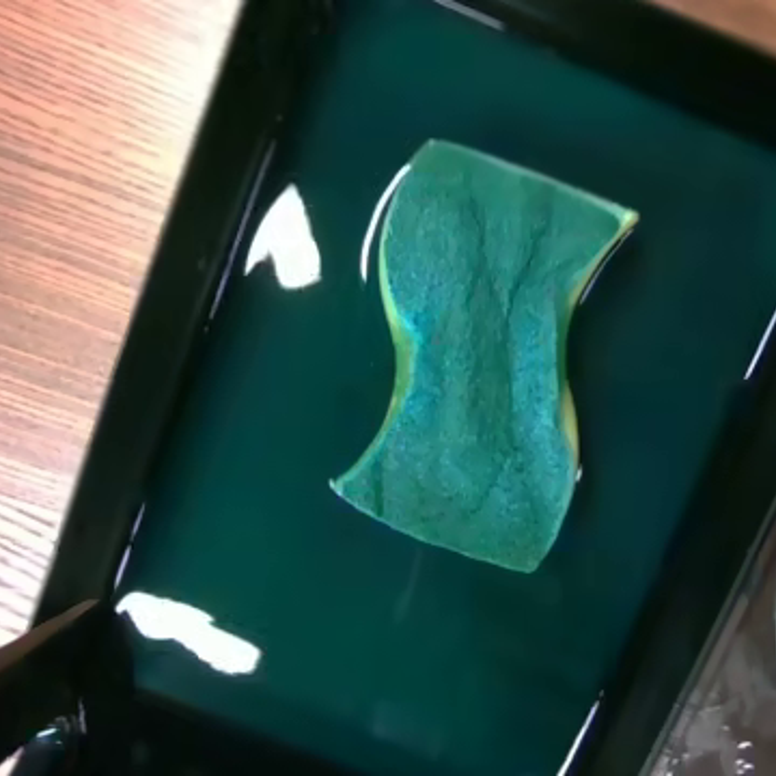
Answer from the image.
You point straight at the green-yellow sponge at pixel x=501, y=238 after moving 0 inches to the right and 1 inch up.
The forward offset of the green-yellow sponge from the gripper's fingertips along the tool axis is 5 inches.
